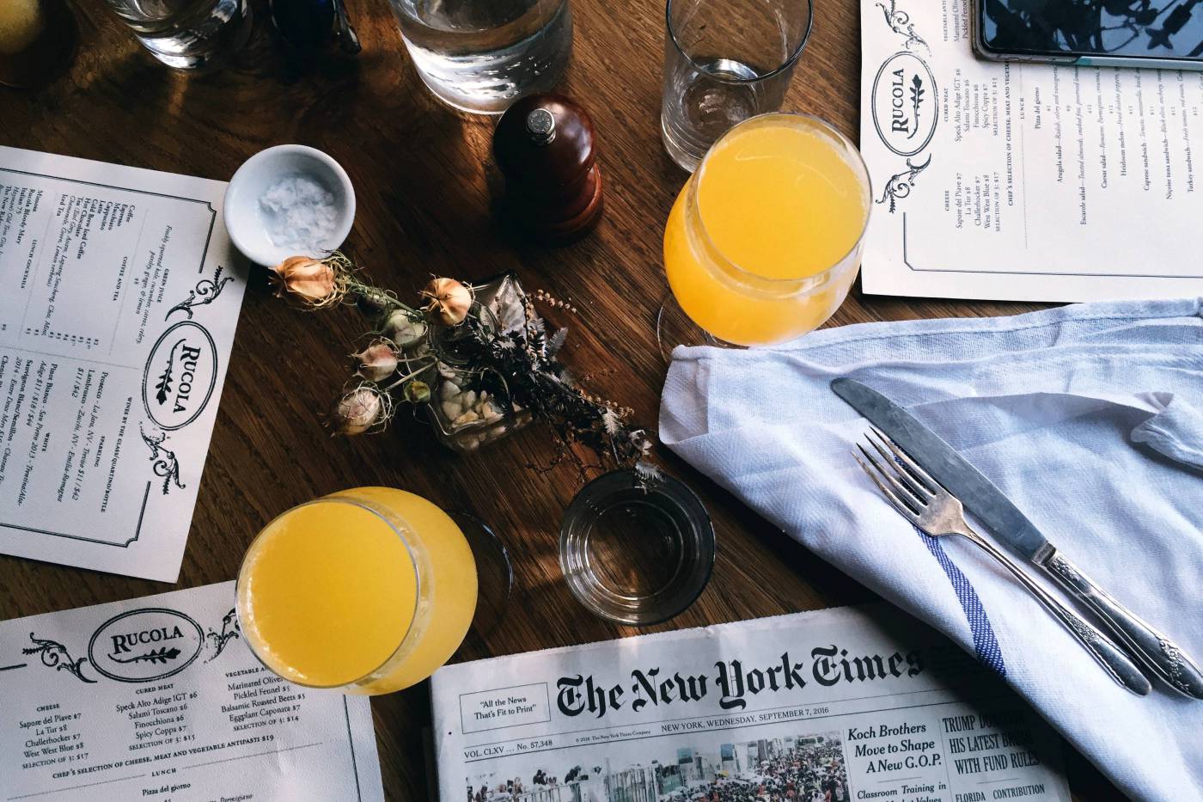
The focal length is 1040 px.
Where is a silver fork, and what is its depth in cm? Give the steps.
Location: (952, 522)
Edges: (857, 444), (1149, 688)
Span in the image = √((1149 - 857)² + (688 - 444)²) = 381 px
Real span ≈ 18.1 cm
Distance from the camera = focal length × real span / span in the image = 1040 × 18.1 / 381 = 49.4 cm
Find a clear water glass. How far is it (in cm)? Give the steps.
Location: (637, 547)
Edges: (564, 512), (706, 582)
Span in the image = √((706 - 564)² + (582 - 512)²) = 158 px
Real span ≈ 7.7 cm
Distance from the camera = focal length × real span / span in the image = 1040 × 7.7 / 158 = 50.7 cm
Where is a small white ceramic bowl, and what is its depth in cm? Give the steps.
Location: (266, 176)
Edges: (226, 225), (345, 170)
Span in the image = √((345 - 226)² + (225 - 170)²) = 131 px
Real span ≈ 6.6 cm
Distance from the camera = focal length × real span / span in the image = 1040 × 6.6 / 131 = 52.4 cm
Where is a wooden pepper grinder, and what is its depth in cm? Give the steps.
Location: (549, 168)
Edges: (534, 95), (564, 243)
Span in the image = √((564 - 534)² + (243 - 95)²) = 151 px
Real span ≈ 6.7 cm
Distance from the camera = focal length × real span / span in the image = 1040 × 6.7 / 151 = 46.1 cm
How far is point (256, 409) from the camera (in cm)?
52.3
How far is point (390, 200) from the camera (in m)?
0.53
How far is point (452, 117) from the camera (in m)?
0.54
